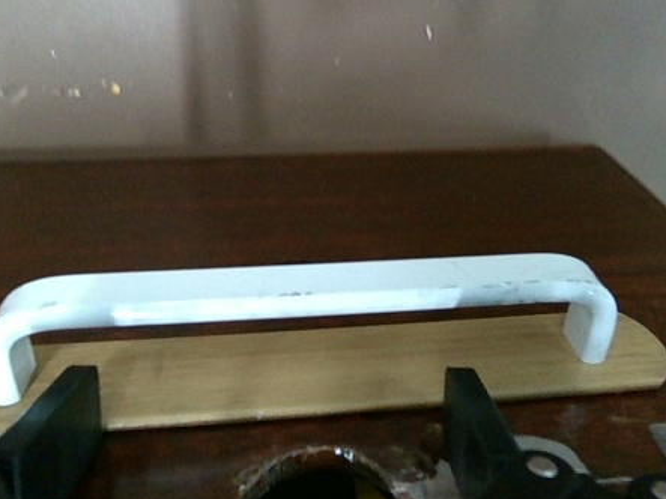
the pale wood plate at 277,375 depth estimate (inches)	6.5
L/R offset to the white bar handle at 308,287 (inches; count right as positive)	+0.4
